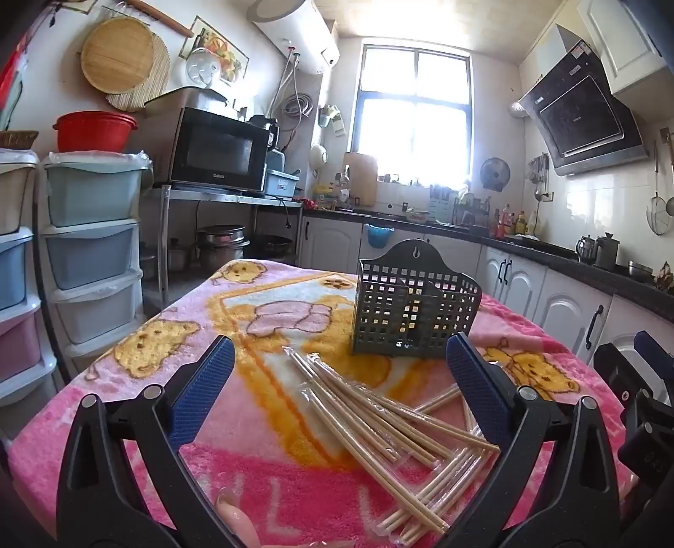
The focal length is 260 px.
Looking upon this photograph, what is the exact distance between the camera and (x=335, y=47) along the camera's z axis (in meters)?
1.541

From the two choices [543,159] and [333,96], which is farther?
[333,96]

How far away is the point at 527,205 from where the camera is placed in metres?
1.729

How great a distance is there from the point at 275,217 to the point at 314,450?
5.819 ft

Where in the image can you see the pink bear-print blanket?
(139,384)

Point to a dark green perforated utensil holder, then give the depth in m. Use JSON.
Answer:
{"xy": [415, 314], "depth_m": 0.333}

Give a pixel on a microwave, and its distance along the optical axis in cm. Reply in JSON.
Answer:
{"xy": [217, 150], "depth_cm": 76.9}

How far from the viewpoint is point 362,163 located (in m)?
2.124

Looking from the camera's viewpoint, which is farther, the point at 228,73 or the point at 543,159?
the point at 543,159

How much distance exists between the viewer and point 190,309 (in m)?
0.402

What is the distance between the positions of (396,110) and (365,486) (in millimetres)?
2634

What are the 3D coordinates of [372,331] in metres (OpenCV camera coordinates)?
(0.049, 0.085, 0.343)

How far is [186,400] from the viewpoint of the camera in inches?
2.51

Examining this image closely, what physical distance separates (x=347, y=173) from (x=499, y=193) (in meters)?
1.343

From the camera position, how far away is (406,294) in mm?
326

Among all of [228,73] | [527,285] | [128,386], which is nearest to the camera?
[128,386]

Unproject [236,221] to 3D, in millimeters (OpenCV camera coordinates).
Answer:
(-669, -317, 1630)

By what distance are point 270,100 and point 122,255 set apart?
1652mm

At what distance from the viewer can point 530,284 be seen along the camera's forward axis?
2.828 feet

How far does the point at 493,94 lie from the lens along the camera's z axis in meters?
1.732
